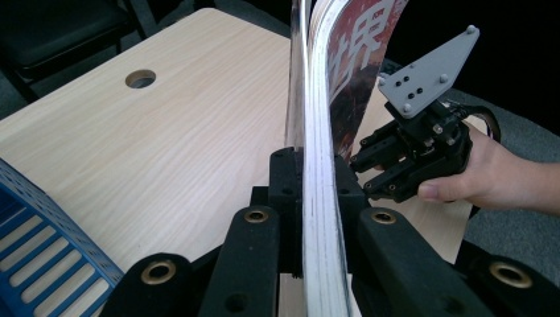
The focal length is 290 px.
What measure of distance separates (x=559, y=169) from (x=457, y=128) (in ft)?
0.397

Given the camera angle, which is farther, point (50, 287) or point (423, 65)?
point (50, 287)

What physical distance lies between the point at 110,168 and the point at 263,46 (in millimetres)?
336

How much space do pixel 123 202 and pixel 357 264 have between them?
337 mm

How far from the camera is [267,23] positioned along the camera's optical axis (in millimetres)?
1577

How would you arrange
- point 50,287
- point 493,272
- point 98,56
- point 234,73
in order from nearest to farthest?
point 493,272 < point 50,287 < point 234,73 < point 98,56

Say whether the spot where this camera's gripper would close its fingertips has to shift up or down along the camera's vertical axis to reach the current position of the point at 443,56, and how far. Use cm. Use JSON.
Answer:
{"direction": "up", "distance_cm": 8.7}

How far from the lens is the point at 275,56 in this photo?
521mm

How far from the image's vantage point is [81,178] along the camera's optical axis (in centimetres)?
35.7

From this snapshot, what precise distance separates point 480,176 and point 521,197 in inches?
2.04

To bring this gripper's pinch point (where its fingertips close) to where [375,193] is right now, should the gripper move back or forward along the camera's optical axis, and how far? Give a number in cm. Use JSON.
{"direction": "forward", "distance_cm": 14.5}

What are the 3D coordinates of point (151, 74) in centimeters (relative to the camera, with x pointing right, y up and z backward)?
(-21.8, 14.3, -48.4)

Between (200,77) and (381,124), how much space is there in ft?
0.991

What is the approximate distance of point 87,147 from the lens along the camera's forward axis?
387 mm

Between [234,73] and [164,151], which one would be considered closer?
[164,151]

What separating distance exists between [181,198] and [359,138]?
254 mm

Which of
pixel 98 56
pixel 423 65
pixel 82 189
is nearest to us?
pixel 423 65

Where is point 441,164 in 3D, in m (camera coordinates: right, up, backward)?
(0.136, -0.005, -0.239)

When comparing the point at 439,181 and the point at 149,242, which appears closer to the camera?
the point at 439,181

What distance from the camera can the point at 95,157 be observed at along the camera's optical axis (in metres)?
0.376

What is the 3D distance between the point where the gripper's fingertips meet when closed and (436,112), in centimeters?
16.6

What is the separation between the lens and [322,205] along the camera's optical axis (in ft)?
0.233

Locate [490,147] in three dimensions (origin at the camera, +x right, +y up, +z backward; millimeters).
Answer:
(185, 10, -249)

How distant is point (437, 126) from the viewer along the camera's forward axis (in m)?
0.227

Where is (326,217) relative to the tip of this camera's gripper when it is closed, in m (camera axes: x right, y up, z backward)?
(0.002, -0.007, 0.045)

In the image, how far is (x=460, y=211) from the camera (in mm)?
347

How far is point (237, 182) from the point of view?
362 millimetres
